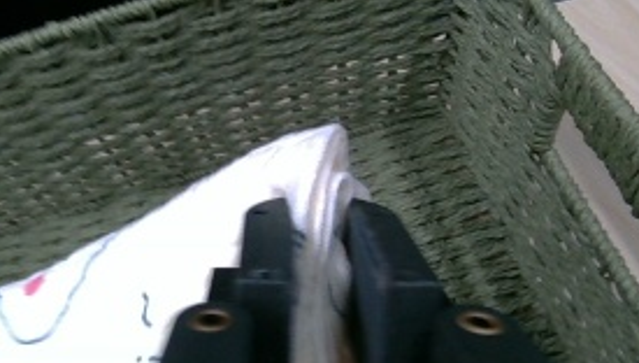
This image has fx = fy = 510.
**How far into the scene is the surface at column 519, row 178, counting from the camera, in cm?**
roughly 23.4 centimeters

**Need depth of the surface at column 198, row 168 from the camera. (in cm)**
roughly 29.2 centimeters

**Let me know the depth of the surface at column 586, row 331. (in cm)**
roughly 20.6 centimeters

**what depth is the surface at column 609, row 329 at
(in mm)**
roughly 192 millimeters

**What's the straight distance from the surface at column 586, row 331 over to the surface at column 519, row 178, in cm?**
roughly 6.8 centimeters

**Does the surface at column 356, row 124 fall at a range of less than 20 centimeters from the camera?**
no

